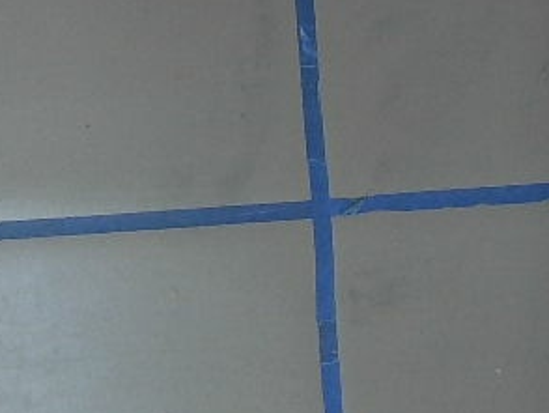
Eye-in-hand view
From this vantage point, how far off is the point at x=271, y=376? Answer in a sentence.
In this image, the depth of the point at x=271, y=376 is roughly 47.7 centimetres.

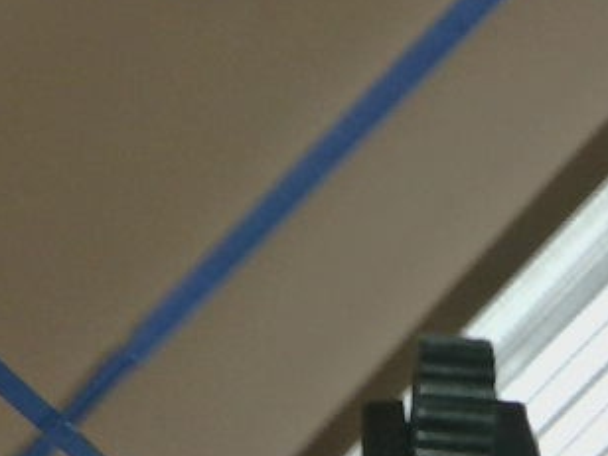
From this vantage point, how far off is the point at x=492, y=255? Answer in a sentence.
In this image, the depth of the point at x=492, y=255 is roughly 28.2 centimetres.

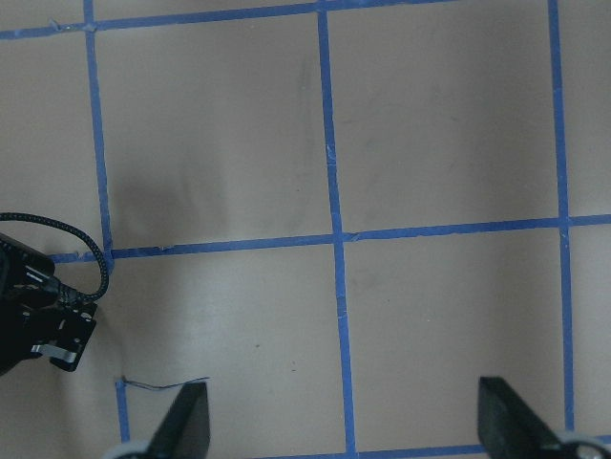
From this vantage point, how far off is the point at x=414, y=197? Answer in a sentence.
In this image, the depth of the point at x=414, y=197 is roughly 46.4 centimetres.

